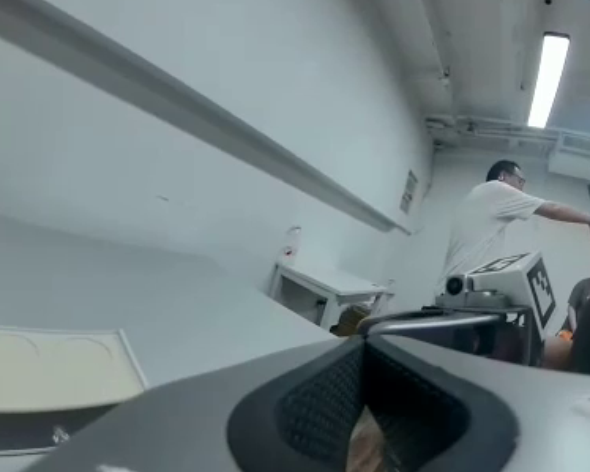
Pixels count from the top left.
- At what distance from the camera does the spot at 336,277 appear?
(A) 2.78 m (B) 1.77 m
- (B)
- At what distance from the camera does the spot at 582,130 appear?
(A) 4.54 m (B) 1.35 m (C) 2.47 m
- (B)
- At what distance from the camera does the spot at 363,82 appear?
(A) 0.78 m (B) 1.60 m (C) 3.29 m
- (B)
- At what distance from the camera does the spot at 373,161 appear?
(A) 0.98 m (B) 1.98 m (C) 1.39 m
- (B)
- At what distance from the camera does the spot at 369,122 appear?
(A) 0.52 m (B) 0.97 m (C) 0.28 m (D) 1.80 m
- (D)
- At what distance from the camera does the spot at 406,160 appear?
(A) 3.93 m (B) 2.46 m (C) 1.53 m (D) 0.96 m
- (B)
